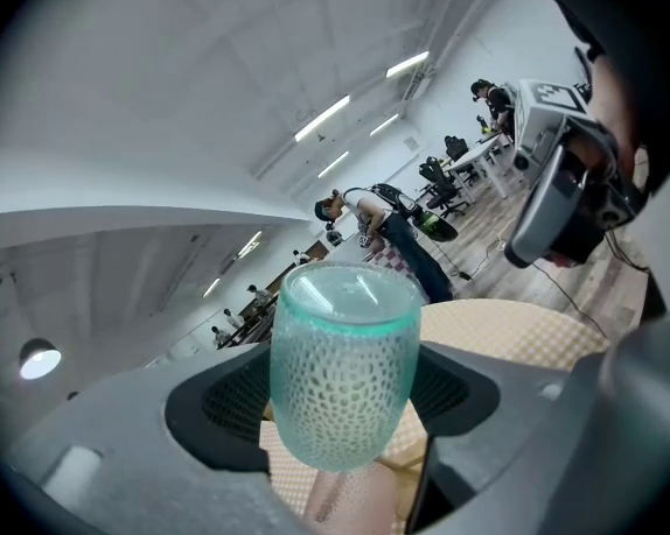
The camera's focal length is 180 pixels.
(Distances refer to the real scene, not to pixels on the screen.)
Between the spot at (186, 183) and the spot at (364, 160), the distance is five hundred fifty-nine centimetres.
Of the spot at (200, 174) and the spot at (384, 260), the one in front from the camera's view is the spot at (384, 260).
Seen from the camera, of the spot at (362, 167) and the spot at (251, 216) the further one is the spot at (362, 167).
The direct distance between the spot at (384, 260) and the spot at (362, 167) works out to five hundred twenty-one centimetres.
